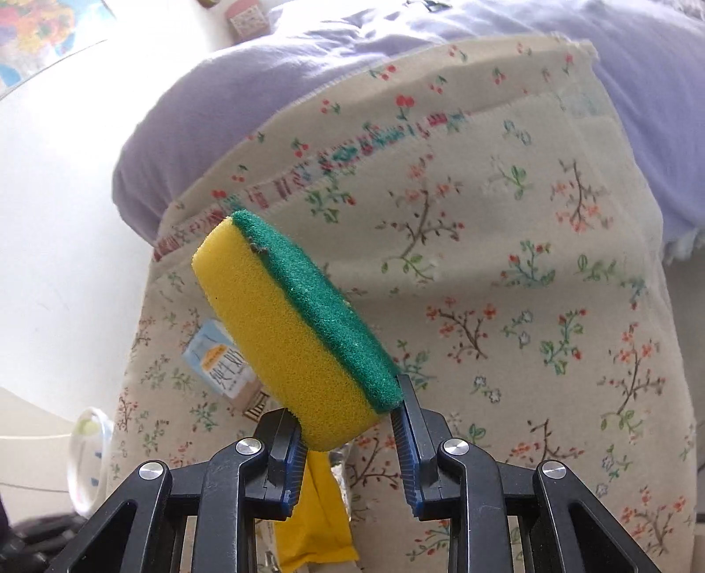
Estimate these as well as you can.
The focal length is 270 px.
(1) Distance of the spot at (x=242, y=287) from the lens, in mm? Don't use digits.
Solution: Eighty-six millimetres
(2) Distance of the spot at (x=331, y=383) from the lens, in mm? Don't use digits.
Solution: Eighty-four millimetres
(3) Distance of the spot at (x=569, y=478) from the lens, in mm? Don't use digits.
Solution: Forty-six millimetres
(4) Distance of the spot at (x=309, y=386) from the lens, in mm? Don't use digits.
Solution: Eighty-three millimetres
(5) Distance of the spot at (x=358, y=358) from the lens, in mm? Don't use digits.
Solution: Eighty-eight millimetres
(6) Distance of the spot at (x=262, y=295) from the lens, in mm? Don't use digits.
Solution: Eighty-five millimetres
(7) Check whether the distance from the camera to the spot at (x=286, y=477) exceeds 30 millimetres. Write 1 for yes and 0 for no.
Solution: 1
(8) Calculate the distance from the spot at (x=358, y=358) to the spot at (x=569, y=478). (Unit: mm) Don't use digits.
Solution: Seventy-four millimetres
